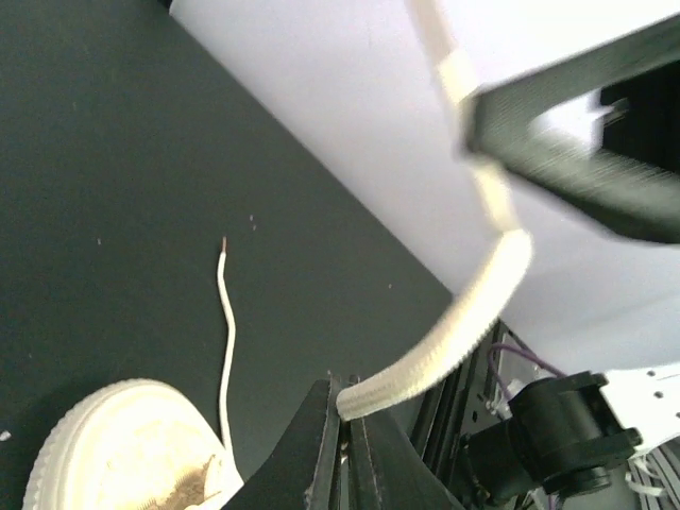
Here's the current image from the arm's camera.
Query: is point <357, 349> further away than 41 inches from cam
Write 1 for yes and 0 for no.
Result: 0
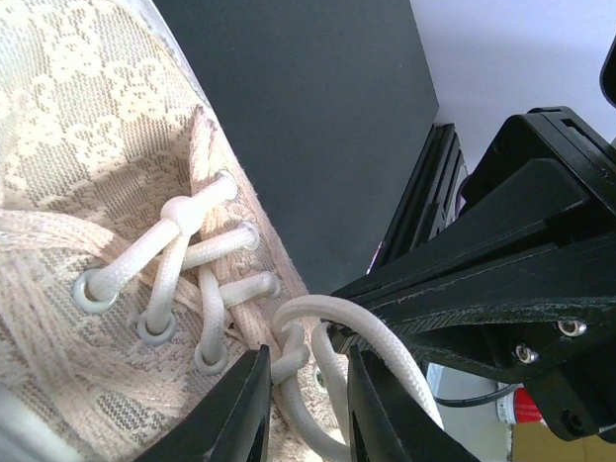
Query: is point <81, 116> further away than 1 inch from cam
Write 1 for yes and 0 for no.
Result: 1
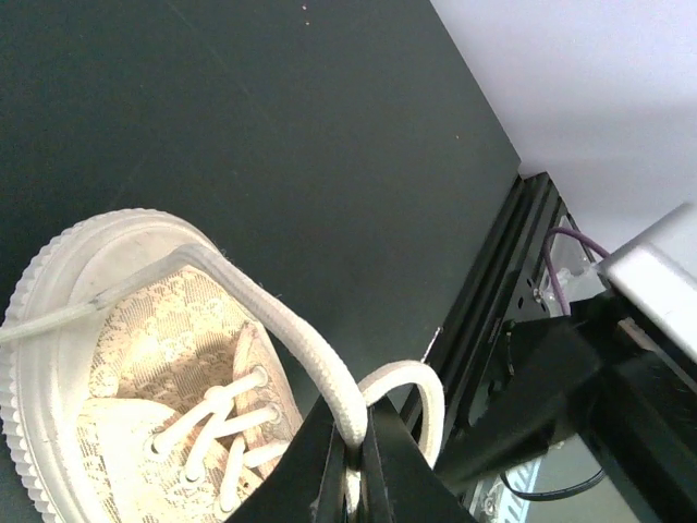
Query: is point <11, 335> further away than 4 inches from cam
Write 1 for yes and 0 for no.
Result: 1
